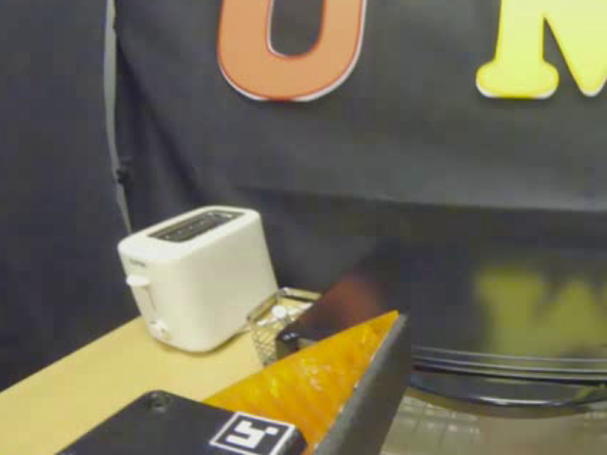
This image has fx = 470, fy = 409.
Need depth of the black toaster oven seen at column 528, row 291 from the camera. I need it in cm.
31.8 cm
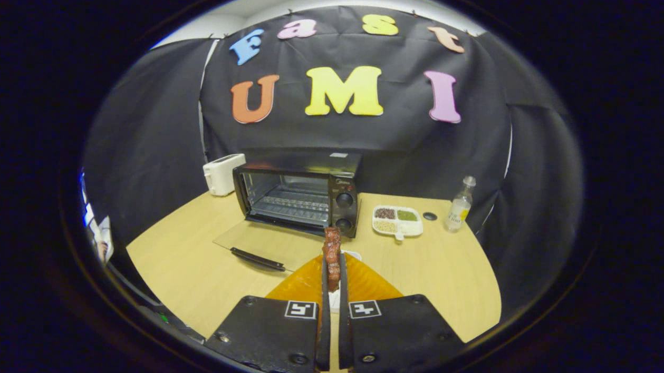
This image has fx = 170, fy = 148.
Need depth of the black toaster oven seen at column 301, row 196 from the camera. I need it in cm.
57.2 cm
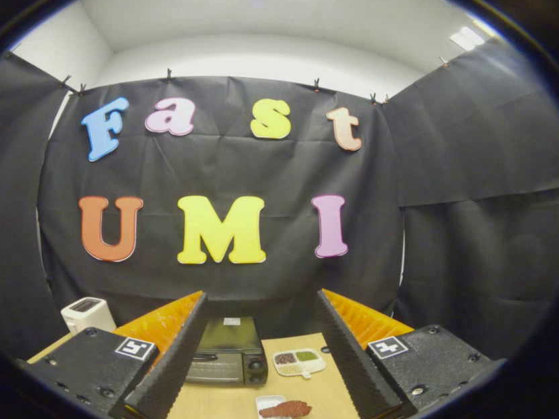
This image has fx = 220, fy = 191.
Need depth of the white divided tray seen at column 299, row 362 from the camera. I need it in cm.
51.8 cm
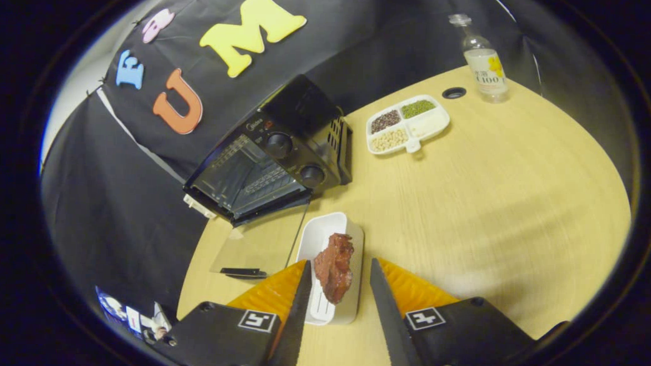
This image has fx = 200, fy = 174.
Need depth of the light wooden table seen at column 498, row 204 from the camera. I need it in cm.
15.1 cm
